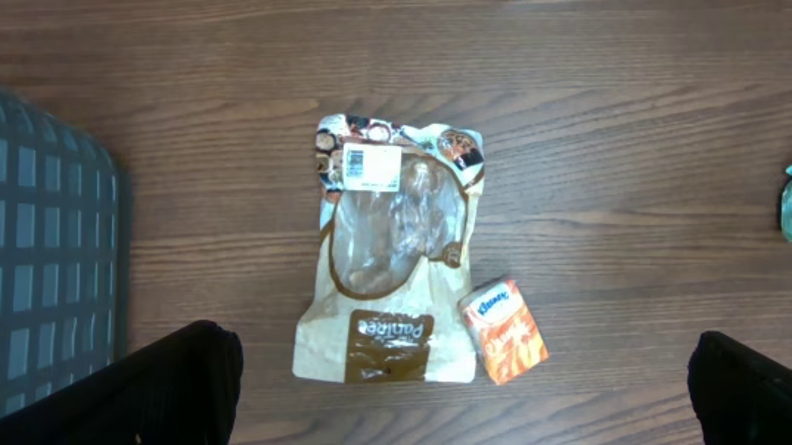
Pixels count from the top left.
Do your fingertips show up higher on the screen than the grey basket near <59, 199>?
no
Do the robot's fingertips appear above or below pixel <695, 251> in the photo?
below
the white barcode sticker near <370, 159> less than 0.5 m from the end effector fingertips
yes
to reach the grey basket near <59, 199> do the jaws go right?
no
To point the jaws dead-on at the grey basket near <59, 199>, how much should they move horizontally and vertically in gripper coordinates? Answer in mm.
left: 266, down: 76
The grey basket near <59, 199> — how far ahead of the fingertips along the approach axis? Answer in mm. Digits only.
204
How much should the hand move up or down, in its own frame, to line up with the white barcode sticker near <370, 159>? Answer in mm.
down: 92
